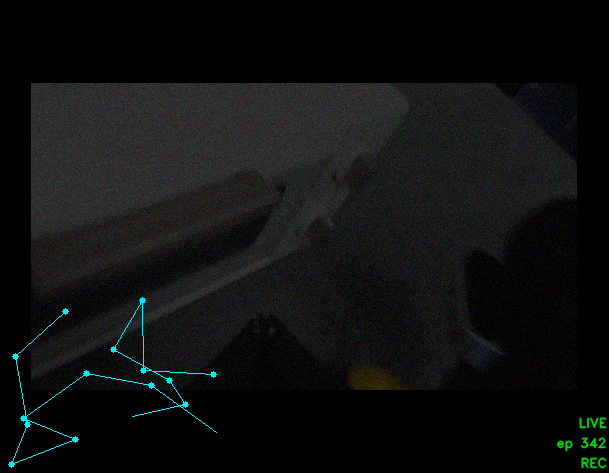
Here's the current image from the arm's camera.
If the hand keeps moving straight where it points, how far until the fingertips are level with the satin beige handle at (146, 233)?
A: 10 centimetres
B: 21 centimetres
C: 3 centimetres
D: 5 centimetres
A: 10 centimetres
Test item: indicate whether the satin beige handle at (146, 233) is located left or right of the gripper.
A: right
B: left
B: left
